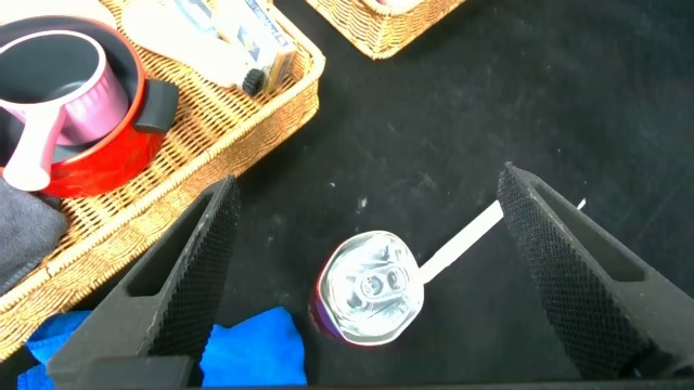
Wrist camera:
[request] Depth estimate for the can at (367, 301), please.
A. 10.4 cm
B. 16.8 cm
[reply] B. 16.8 cm
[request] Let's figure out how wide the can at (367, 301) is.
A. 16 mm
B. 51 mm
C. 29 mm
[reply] B. 51 mm
